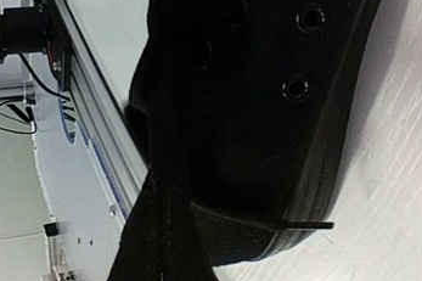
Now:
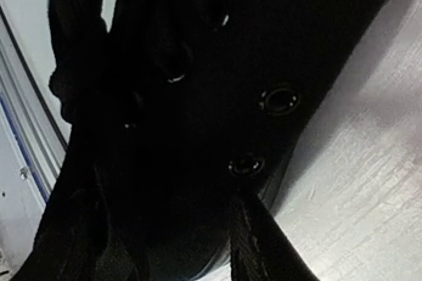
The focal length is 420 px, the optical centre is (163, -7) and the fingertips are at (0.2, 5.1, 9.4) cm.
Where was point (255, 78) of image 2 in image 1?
[290, 2]
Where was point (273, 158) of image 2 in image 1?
[319, 85]
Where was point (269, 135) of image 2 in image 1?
[311, 57]
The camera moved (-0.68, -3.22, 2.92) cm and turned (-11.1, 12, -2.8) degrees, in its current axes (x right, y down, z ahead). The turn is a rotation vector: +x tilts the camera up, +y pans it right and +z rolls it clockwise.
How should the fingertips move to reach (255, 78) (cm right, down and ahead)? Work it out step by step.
Match in image 1: (290, 2)
Lens distortion: small
Corrected for the turn = (290, 2) rotated by (11.1, -12, 2.8) degrees = (201, -75)
Disparity in y = -75 - 78 = -153 px
Pixels from centre = -75 - (-7) = -68 px
Depth = (focal length * move down - pixels from centre * move ahead) / disparity = (420 * (-3.22) - (-68) * 2.92) / (-153) = (-1352.4 - (-198.56)) / (-153) = -1153.84 / (-153) = 7.5 cm
Right of the camera = (x - centre x) * depth / focal length = (255 - 163) * 7.5 / 420 = 1.6 cm
Down from the camera = (y - centre y) * depth / focal length = (78 - (-7)) * 7.5 / 420 = 1.5 cm
From the fingertips = (right, down, depth) - fingertips = (1.6, 1.5, 7.5) - (0.2, 5.1, 9.4) = (1.4, -3.6, -1.9) cm
Between the fingers? no
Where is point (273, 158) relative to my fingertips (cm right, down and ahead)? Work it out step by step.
Match in image 1: (319, 85)
Lens distortion: large, but it has little effect on this depth
Corrected for the turn = (319, 85) rotated by (11.1, -12, 2.8) degrees = (220, 4)
Disparity in y = 4 - 158 = -154 px
Pixels from centre = 4 - (-7) = 11 px
Depth = (focal length * move down - pixels from centre * move ahead) / disparity = (420 * (-3.22) - 11 * 2.92) / (-154) = (-1352.4 - 32.12) / (-154) = -1384.52 / (-154) = 9.0 cm
Right of the camera: about 2.5 cm
Down from the camera: about 3.8 cm
From the fingertips = (right, down, depth) - fingertips = (2.5, 3.8, 9.0) - (0.2, 5.1, 9.4) = (2.3, -1.3, -0.4) cm
Between the fingers? maybe
